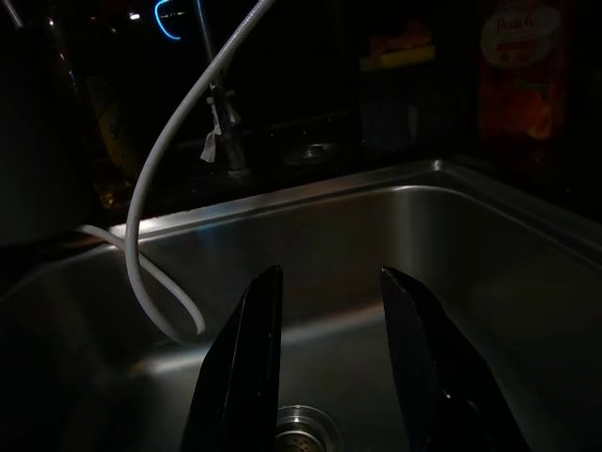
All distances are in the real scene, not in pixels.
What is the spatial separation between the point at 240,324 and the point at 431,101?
1.588 feet

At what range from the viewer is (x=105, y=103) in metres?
0.455

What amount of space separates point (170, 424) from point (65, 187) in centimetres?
30.1

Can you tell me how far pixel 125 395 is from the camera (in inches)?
18.42

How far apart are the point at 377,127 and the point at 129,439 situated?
0.489 m

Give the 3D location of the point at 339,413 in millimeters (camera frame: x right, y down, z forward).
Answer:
(45, 220, 423)

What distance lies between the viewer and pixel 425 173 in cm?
49.1

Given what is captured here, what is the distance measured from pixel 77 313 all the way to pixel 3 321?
82 mm

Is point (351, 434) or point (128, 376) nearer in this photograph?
point (351, 434)

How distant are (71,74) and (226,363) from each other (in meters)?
0.475

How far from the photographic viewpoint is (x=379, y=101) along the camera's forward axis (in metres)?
0.493

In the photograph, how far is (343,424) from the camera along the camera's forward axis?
1.356 feet

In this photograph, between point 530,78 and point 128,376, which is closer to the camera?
point 530,78

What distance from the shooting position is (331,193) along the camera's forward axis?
0.481 meters

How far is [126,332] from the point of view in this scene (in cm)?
48.3

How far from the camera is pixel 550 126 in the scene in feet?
1.382

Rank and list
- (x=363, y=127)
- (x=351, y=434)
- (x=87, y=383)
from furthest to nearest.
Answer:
1. (x=363, y=127)
2. (x=87, y=383)
3. (x=351, y=434)

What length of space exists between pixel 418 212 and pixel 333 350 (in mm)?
209

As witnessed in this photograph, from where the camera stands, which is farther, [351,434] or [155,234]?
[155,234]

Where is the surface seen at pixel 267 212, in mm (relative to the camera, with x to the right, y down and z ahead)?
(-39, -9, 474)

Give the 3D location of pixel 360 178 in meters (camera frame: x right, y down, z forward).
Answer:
(0.080, -0.053, 0.490)

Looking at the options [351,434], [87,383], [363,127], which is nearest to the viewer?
[351,434]

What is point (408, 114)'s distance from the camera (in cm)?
49.3
